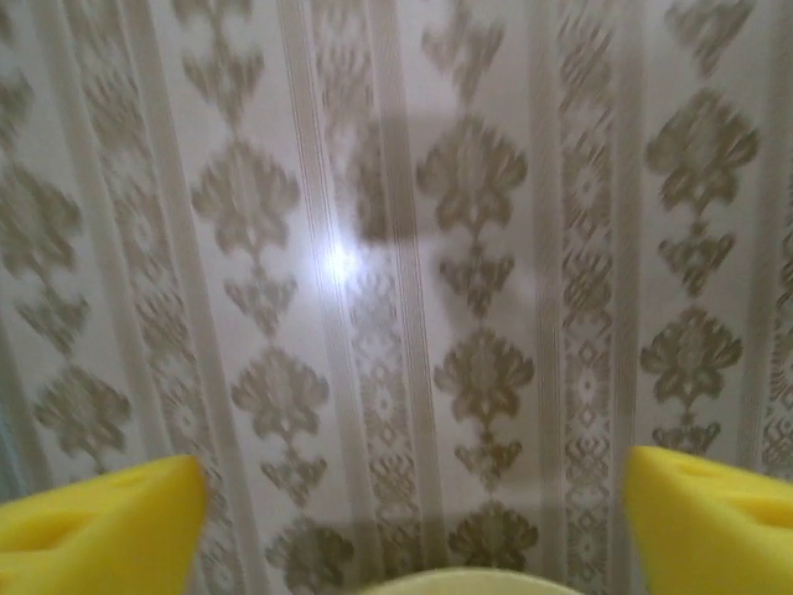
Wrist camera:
the wallpaper distance from fingertips: 22.6cm.
